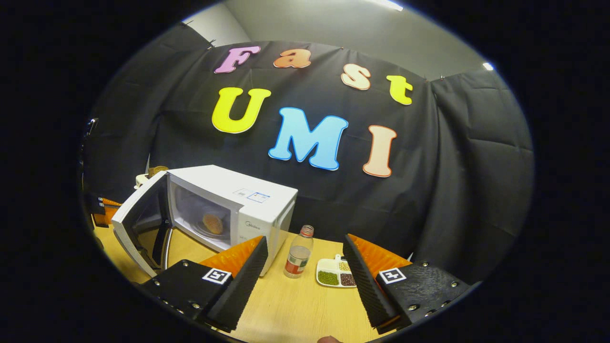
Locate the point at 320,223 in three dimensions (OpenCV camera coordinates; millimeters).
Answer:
(76, 275, 728)

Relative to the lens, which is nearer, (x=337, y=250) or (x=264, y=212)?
(x=264, y=212)

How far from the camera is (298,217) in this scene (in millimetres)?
744

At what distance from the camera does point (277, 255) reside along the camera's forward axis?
0.452 metres

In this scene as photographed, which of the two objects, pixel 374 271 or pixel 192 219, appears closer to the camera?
pixel 374 271

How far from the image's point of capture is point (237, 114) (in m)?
0.732

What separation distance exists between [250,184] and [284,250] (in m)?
0.295

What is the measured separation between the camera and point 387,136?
26.06 inches

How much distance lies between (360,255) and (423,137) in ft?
2.709

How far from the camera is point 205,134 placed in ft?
2.455

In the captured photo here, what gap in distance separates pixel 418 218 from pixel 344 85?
87.1 cm

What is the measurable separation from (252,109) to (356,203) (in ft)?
2.509

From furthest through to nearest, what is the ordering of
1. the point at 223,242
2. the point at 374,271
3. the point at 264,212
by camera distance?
the point at 223,242 → the point at 264,212 → the point at 374,271

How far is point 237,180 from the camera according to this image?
48.8cm

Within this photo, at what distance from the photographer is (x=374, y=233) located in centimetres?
67.5

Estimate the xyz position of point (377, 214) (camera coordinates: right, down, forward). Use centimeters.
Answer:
(35.7, 21.8, 67.5)

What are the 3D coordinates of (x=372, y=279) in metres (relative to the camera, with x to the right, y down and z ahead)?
(0.041, 0.072, 0.066)

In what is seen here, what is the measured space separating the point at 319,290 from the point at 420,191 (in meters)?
0.650

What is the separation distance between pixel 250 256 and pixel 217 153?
83.2 cm

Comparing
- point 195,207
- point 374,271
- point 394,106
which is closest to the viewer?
point 374,271

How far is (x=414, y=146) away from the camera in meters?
0.632

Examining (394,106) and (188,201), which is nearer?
(188,201)

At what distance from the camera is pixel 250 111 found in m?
0.721
